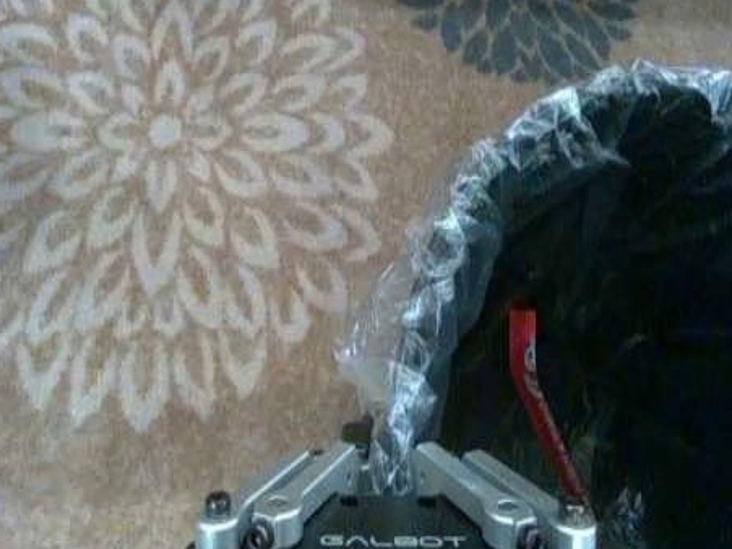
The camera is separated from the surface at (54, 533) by 15.0 inches.
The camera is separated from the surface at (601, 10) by 25.7 inches.
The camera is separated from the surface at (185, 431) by 16.5 inches.
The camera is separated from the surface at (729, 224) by 9.0 inches.
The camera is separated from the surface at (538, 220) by 8.7 inches.
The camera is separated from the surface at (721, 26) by 26.7 inches.
